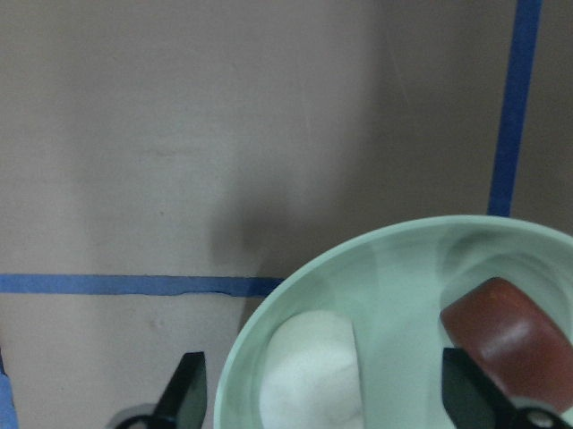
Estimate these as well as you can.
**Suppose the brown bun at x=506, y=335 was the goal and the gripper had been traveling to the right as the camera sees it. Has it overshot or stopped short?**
Stopped short.

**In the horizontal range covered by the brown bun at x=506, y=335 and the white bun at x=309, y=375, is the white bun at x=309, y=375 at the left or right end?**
Left.

